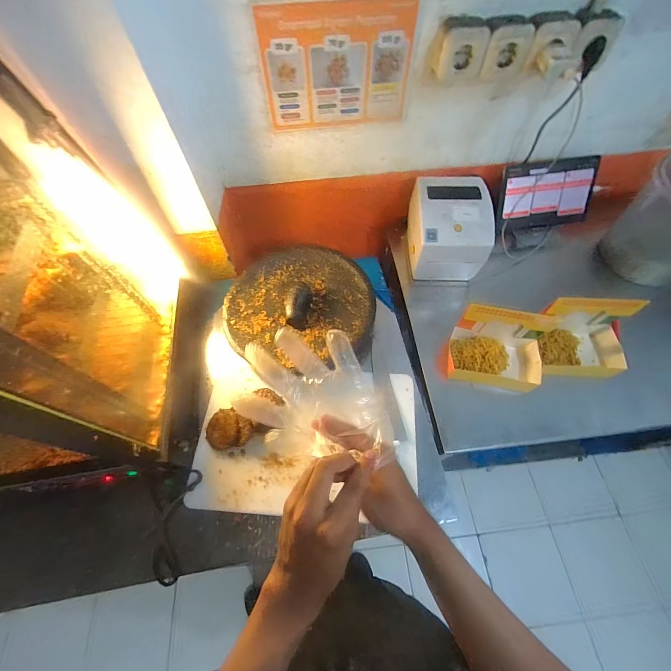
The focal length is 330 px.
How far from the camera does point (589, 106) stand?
73.6 cm

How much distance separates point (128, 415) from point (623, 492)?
1.82 m

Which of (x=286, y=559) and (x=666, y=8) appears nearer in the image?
(x=286, y=559)

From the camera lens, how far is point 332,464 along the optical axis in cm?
31.1

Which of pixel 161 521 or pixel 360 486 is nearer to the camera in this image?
pixel 360 486

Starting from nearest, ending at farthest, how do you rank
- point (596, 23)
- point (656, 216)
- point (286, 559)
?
point (286, 559), point (596, 23), point (656, 216)

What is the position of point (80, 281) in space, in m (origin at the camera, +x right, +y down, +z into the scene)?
(-0.332, -0.071, 0.424)

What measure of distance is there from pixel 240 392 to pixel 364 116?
667 millimetres

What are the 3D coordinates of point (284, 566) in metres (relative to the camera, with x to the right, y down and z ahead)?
(-0.049, 0.218, 0.308)

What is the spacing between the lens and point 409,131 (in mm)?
739

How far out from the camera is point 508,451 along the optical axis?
1336 mm

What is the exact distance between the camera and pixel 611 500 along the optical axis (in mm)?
1310

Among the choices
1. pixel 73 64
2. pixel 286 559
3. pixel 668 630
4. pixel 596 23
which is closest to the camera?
pixel 286 559

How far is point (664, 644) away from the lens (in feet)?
4.13

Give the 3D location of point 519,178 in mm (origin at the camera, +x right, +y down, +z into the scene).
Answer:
(462, -395, 817)

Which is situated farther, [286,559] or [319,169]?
[319,169]

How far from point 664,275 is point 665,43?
0.46 meters

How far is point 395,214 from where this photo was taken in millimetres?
912

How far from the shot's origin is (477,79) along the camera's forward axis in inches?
24.86

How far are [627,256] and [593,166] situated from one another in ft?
0.79

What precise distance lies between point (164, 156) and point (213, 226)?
0.17 meters

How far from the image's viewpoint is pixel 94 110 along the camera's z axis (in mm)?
523

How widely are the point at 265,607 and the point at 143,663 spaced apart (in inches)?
52.76
